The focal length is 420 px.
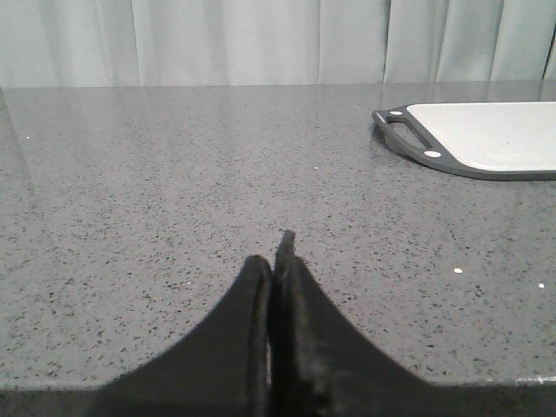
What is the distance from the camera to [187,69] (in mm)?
747

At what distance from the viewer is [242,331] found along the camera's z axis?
77 millimetres

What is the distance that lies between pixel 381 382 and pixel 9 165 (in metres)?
0.46

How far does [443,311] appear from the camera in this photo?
0.22 metres

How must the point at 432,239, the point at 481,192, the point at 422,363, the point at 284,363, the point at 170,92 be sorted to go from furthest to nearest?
the point at 170,92
the point at 481,192
the point at 432,239
the point at 422,363
the point at 284,363

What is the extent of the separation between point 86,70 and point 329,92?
422mm

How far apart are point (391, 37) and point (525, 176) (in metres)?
0.43

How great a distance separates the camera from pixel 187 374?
0.06 metres

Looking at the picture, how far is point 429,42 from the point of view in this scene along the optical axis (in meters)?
0.73

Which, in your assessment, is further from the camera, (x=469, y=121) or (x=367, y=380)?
(x=469, y=121)

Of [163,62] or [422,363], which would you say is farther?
[163,62]

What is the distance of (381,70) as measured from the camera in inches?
29.46

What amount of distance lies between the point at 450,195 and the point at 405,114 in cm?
21.8

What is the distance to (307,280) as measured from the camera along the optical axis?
0.10 meters

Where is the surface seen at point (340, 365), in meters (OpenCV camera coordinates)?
(0.010, 0.027, 0.067)

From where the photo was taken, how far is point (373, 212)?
322 mm

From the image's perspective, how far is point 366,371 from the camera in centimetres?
6.6

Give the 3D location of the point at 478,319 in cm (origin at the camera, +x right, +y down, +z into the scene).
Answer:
(10.1, 6.6, 21.8)

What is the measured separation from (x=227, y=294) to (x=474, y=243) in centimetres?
23.4

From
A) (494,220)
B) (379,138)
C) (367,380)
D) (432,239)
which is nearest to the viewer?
(367,380)

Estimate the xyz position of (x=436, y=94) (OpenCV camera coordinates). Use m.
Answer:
(0.246, -0.148, 0.669)

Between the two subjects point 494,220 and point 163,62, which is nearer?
point 494,220
